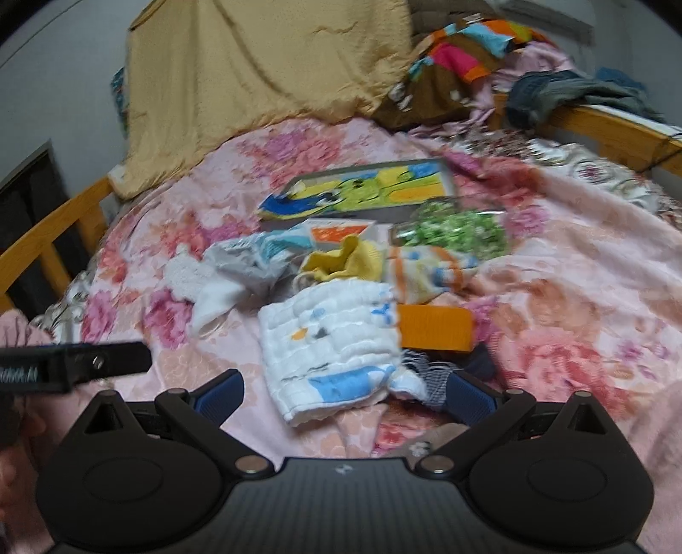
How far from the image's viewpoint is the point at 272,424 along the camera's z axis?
245 mm

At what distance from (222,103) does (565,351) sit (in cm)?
118.9

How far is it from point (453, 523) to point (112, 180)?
108.3 cm

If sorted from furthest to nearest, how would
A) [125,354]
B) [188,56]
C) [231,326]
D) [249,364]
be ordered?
[188,56] → [231,326] → [249,364] → [125,354]

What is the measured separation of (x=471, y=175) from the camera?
0.581m

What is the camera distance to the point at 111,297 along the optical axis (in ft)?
1.234

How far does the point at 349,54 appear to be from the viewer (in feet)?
3.148

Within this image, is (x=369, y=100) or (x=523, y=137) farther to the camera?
(x=369, y=100)

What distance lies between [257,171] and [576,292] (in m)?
0.839

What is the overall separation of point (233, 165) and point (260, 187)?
15.6 centimetres

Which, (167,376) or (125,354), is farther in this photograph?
(167,376)

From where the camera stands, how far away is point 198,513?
3.8 centimetres

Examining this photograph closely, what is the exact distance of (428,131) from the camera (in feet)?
2.508

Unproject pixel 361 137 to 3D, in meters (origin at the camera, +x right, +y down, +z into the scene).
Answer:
(0.047, -0.481, 0.874)

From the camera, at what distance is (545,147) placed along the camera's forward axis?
461mm

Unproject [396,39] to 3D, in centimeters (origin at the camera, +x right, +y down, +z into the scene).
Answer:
(16.8, -84.4, 77.7)

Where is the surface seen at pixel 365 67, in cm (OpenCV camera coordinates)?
(7.2, -82.8, 93.1)

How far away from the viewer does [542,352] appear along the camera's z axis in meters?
0.253

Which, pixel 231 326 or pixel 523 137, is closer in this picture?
pixel 231 326

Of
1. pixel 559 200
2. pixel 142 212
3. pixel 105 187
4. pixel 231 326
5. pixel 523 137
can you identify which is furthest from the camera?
pixel 105 187

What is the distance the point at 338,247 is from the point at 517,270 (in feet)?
0.759

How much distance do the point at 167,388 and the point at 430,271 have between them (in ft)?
0.985

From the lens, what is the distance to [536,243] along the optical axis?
0.365 meters
